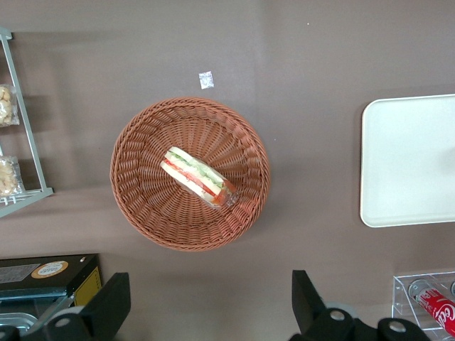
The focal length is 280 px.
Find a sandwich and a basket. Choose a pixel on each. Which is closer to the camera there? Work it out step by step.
Sandwich: pixel (197, 176), depth: about 46.3 cm
Basket: pixel (142, 206), depth: about 55.1 cm
Compare the depths: 46.3 < 55.1
Closer to the camera: sandwich
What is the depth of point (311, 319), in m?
0.111
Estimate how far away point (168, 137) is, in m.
0.534
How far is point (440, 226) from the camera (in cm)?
59.2
